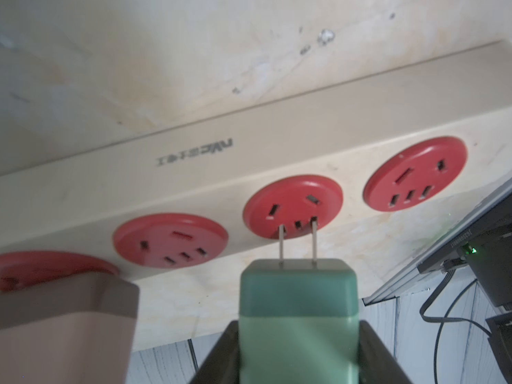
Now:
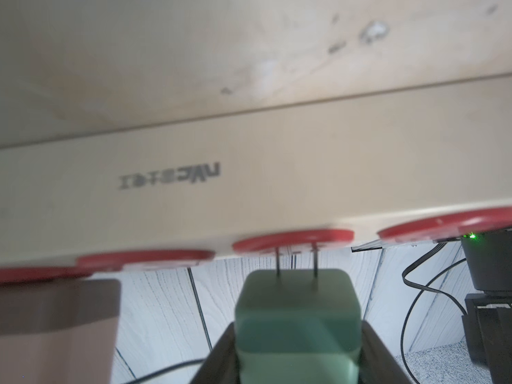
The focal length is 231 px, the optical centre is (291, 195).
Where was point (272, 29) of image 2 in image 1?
[264, 38]
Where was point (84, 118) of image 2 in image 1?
[135, 123]
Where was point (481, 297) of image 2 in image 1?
[501, 315]
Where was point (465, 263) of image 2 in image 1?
[477, 284]
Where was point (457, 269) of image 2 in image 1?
[480, 309]
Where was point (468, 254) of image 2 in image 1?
[476, 272]
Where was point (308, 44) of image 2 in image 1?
[287, 48]
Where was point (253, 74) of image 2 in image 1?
[254, 74]
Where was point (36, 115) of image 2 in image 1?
[103, 122]
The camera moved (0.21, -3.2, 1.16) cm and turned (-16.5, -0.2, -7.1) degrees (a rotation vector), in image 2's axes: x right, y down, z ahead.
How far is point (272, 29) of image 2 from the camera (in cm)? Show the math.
Match in image 1: (264, 38)
Lens distortion: small, but non-square pixels can throw off triangulation
Depth by eye ≈ 3.8 cm
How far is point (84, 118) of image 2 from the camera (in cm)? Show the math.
Match in image 1: (135, 123)
Lens distortion: small
With the camera's turn undone = (135, 123) rotated by (16.5, 0.2, 7.1) degrees = (127, 17)
Parallax in y = 17 - 118 = -101 px
Pixels from centre = 17 - 195 = -178 px
Depth = (focal length · move down - pixels from centre · move ahead) / parallax = (231 · (-3.2) - (-178) · 1.16) / (-101) = (-739.2 - (-206.48)) / (-101) = -532.72 / (-101) = 5.3 cm
